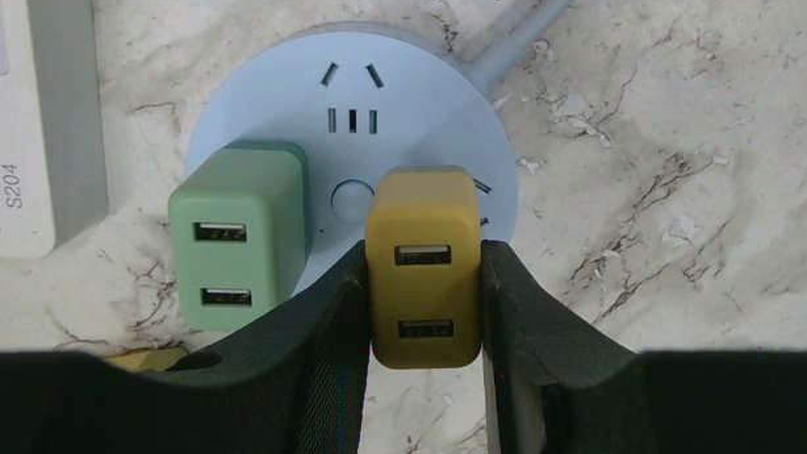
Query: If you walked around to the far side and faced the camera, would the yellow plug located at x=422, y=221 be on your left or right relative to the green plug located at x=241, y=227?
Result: left
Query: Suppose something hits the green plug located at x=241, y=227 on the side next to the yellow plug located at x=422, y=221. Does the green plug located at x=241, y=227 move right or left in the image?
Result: left
